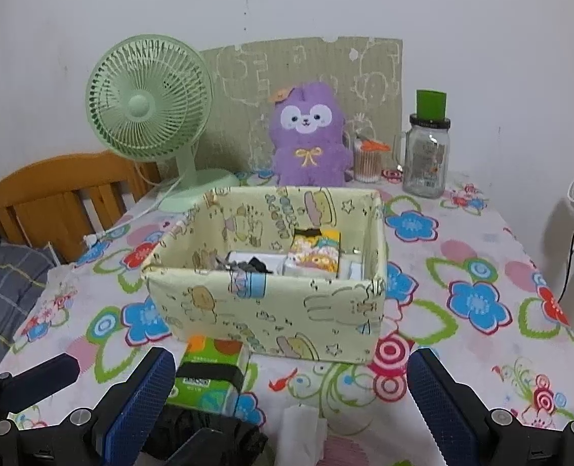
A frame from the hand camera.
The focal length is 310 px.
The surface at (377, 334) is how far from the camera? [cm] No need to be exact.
~22 cm.

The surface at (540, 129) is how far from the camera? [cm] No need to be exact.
~50 cm.

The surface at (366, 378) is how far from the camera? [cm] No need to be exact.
~24 cm.

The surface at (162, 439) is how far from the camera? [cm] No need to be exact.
~17 cm.

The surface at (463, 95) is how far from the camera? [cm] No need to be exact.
~52 cm.

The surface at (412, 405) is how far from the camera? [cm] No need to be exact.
~21 cm.

